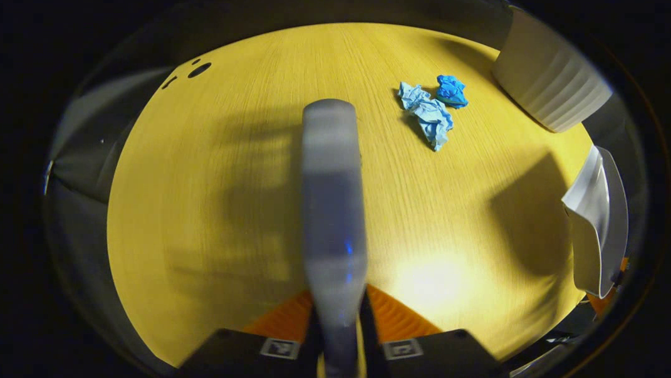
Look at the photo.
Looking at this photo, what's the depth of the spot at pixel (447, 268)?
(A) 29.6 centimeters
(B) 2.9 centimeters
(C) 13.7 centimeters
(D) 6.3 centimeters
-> (C) 13.7 centimeters
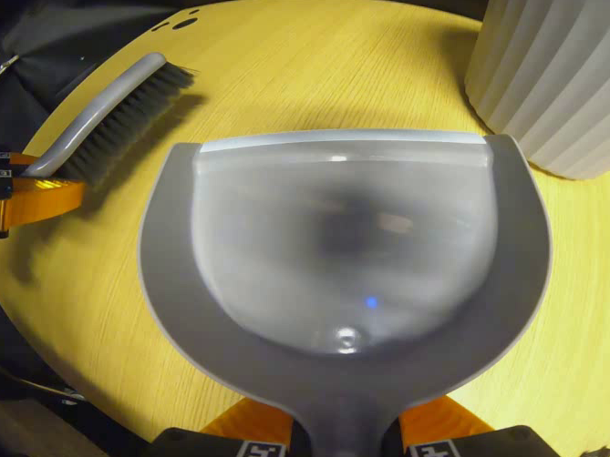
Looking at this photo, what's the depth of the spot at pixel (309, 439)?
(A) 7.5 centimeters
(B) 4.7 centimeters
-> (A) 7.5 centimeters
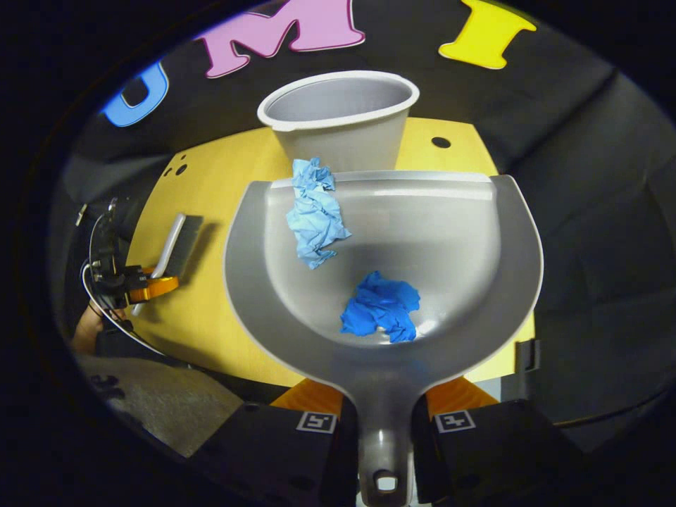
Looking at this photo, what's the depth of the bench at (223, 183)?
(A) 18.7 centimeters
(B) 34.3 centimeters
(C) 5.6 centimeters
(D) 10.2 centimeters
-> (B) 34.3 centimeters
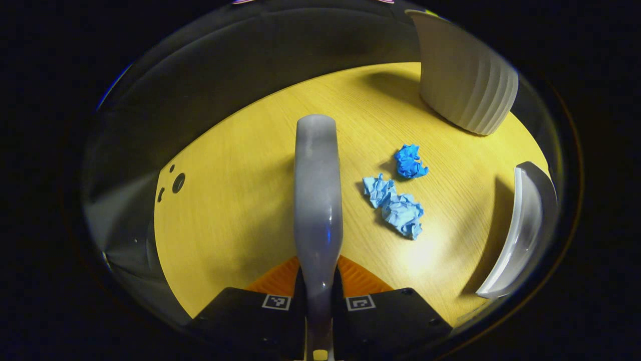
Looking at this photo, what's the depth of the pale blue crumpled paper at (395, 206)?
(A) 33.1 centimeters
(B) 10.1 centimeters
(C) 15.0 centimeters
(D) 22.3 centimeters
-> (C) 15.0 centimeters
